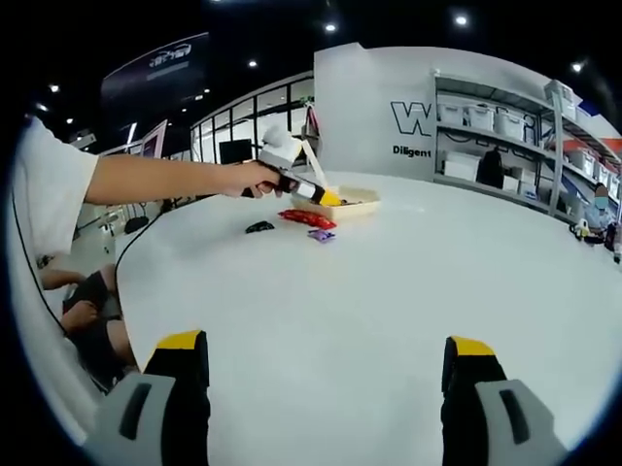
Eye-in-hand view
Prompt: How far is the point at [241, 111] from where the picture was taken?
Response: Approx. 3.56 m

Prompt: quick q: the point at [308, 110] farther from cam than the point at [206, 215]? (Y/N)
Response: Y

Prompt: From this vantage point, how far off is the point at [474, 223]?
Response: Approx. 0.39 m

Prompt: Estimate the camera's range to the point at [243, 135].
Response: Approx. 3.79 m

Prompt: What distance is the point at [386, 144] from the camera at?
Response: Approx. 2.37 m

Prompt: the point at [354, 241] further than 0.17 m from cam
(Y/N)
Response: Y

